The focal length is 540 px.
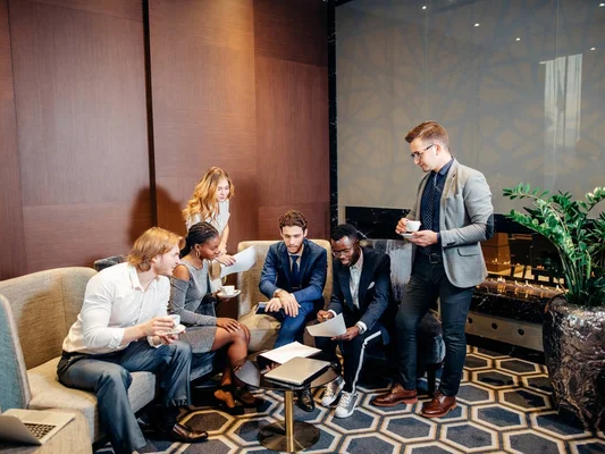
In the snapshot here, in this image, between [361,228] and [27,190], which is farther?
[361,228]

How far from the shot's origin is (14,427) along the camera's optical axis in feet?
5.67

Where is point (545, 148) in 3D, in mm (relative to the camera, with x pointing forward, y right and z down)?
(4064, 1802, -586)

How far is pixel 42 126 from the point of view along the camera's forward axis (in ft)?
11.5

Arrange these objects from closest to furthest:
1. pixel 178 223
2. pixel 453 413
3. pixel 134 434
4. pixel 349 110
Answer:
pixel 134 434 → pixel 453 413 → pixel 178 223 → pixel 349 110

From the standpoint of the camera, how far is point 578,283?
9.82 ft

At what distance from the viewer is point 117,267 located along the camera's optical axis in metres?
2.65

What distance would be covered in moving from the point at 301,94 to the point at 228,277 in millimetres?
1859

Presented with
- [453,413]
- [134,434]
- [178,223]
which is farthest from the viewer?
[178,223]

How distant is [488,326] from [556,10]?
238 centimetres

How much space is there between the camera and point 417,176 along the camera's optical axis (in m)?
4.84

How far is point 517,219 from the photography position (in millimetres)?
2996

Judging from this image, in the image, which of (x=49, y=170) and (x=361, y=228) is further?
(x=361, y=228)

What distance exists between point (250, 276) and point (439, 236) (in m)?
1.46

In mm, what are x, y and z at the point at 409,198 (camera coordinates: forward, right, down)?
(4915, 963, -261)

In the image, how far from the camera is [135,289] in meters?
2.65

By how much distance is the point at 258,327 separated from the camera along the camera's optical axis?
345 centimetres

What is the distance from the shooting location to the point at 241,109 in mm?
4547

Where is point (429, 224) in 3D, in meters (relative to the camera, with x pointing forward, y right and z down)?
(3.17, 0.74, -0.02)

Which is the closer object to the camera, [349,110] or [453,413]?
[453,413]

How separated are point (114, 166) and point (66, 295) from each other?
121cm

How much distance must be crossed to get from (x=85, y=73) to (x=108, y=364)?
215cm

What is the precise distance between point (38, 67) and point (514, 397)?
12.0 ft
